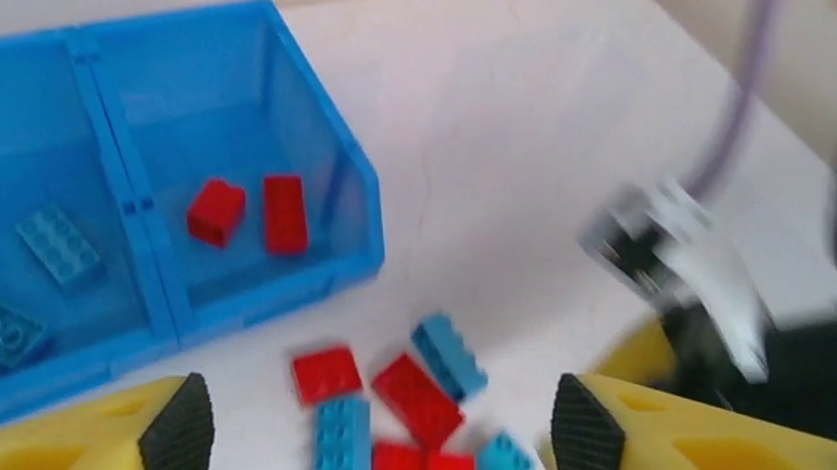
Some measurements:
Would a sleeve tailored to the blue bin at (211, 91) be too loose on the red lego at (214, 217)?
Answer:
yes
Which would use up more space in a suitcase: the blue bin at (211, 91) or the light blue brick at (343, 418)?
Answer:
the blue bin
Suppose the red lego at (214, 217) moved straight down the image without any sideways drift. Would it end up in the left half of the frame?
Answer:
yes
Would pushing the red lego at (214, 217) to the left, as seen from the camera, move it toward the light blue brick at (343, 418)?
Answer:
no
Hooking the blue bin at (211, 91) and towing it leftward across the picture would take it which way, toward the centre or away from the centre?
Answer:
away from the centre
